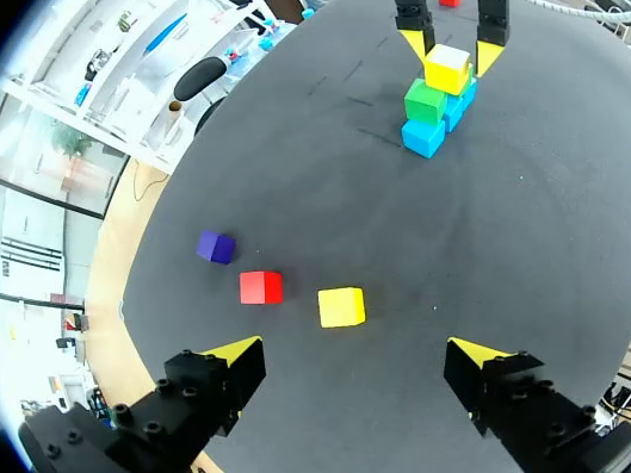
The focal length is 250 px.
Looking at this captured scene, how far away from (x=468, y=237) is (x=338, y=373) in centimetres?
17.1

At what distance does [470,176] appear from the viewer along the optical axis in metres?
0.196

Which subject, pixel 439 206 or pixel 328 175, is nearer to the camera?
pixel 439 206

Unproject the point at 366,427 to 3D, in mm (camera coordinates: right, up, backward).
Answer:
(41, -179, -182)

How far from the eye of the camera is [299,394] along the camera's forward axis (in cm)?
21.6

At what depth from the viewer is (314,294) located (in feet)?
0.766

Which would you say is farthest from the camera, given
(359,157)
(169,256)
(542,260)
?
(169,256)

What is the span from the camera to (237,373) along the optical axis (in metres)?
0.080

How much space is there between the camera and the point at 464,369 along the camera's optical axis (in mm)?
77

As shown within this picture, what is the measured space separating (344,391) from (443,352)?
9.8 centimetres

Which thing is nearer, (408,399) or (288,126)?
(408,399)

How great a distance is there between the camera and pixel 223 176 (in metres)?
0.324

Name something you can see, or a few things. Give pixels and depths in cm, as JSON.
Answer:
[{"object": "green cubes", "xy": [425, 100], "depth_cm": 17.2}, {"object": "spare yellow cube", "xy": [341, 306], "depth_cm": 19.0}]

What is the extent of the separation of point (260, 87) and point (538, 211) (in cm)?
41.0

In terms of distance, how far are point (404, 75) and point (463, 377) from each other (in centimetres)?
31.5

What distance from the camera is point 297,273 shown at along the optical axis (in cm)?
24.6

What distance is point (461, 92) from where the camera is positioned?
17.2 cm

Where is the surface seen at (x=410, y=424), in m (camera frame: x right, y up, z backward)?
(0.079, -0.170, -0.167)
